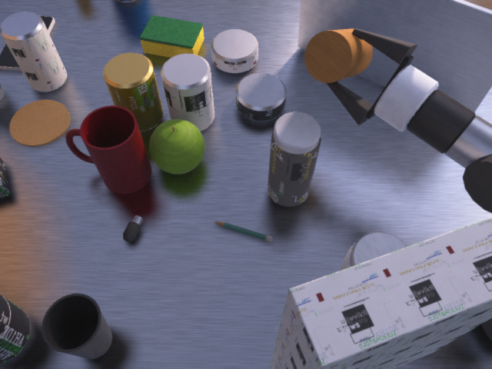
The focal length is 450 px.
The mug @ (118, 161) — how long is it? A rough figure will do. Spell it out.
Five inches.

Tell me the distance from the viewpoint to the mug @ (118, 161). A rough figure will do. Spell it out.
Twenty-four inches.

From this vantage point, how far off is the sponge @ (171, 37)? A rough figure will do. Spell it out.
Thirty-two inches.

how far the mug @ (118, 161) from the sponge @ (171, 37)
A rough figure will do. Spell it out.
Twelve inches.

